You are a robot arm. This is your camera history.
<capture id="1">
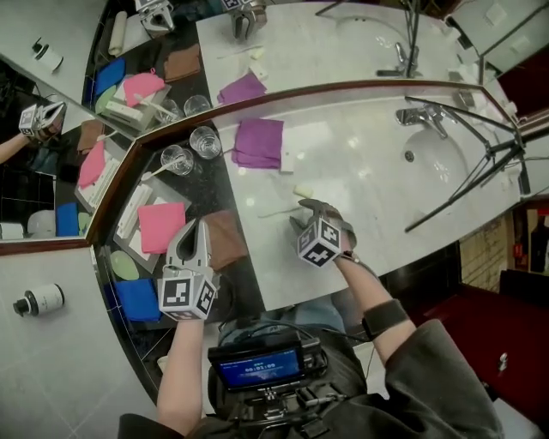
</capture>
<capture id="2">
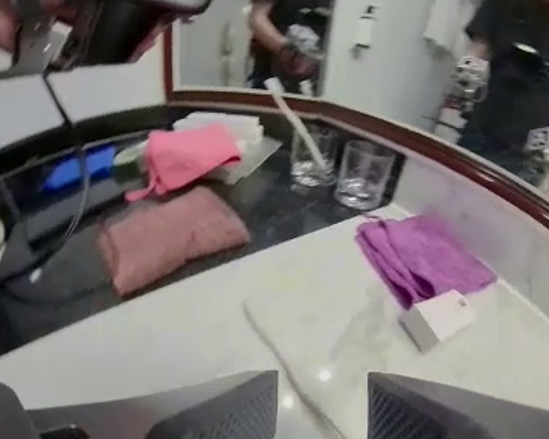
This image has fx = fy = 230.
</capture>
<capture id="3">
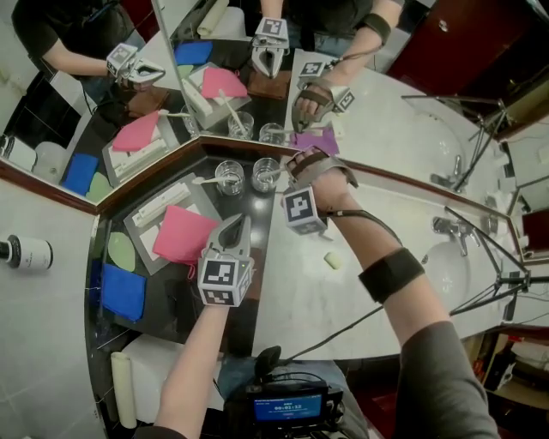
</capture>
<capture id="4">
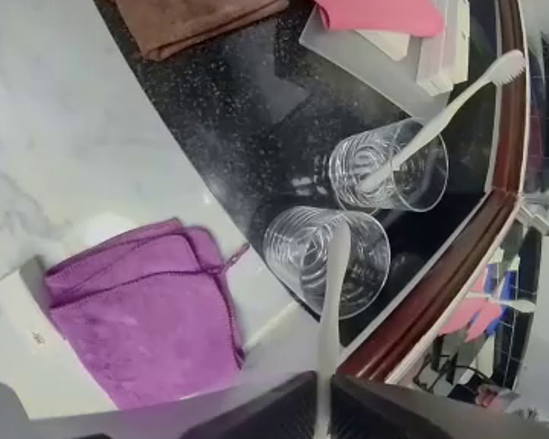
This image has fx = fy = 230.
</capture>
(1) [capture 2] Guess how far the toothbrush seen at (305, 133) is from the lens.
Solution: about 39.1 cm
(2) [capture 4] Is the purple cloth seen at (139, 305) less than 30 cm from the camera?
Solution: yep
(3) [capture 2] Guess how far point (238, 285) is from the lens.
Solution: about 21.9 cm
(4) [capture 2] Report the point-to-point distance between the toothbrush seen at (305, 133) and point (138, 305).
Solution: about 34.6 cm
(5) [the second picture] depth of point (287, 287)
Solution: about 21.8 cm
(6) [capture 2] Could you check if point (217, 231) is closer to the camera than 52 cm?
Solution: yep
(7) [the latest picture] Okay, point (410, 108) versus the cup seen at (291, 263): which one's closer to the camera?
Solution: the cup seen at (291, 263)
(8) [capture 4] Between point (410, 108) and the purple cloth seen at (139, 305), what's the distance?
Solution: about 33.6 cm
